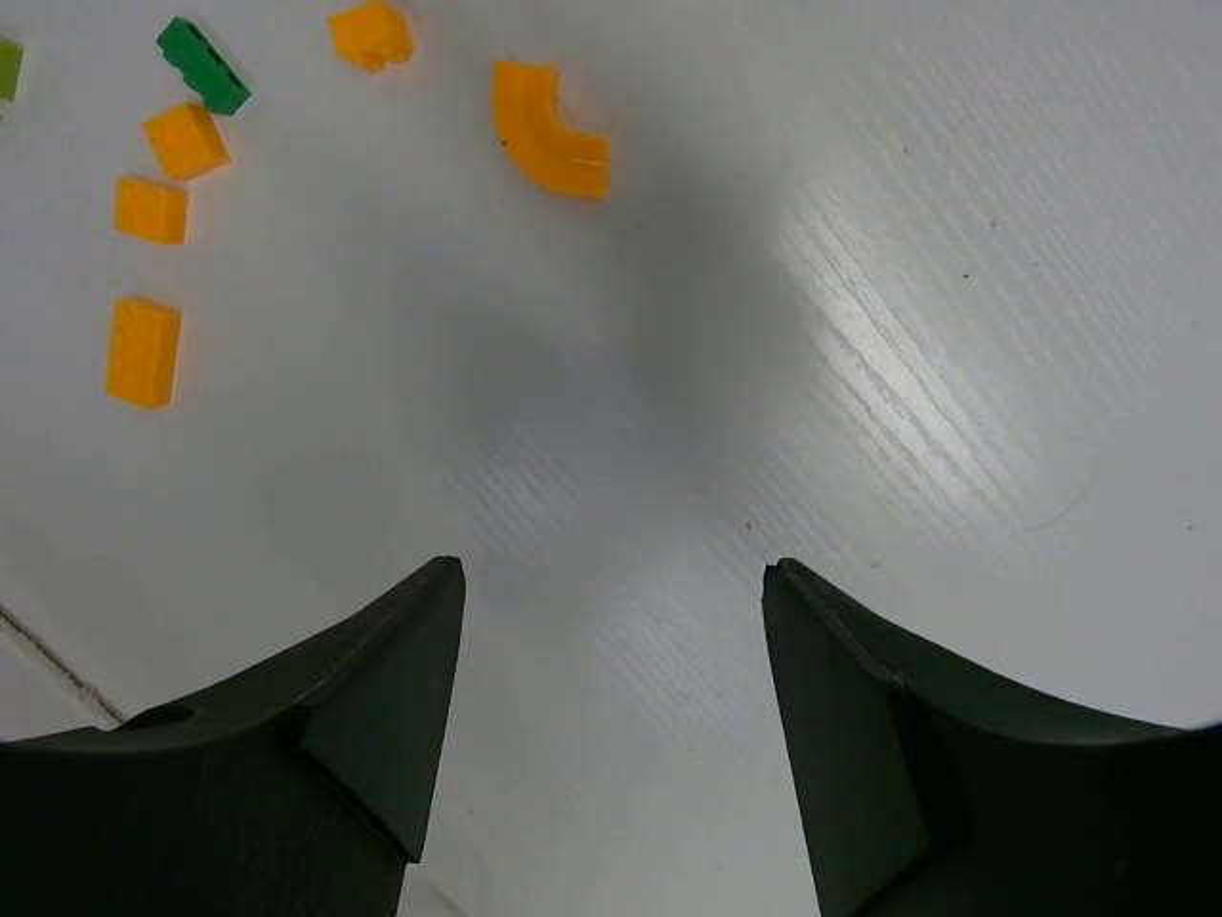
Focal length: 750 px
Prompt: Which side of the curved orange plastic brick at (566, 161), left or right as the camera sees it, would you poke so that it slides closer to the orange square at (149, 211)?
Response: Right

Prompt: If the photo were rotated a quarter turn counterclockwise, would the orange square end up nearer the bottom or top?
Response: Bottom

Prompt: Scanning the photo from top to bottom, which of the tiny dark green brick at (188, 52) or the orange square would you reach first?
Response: The tiny dark green brick

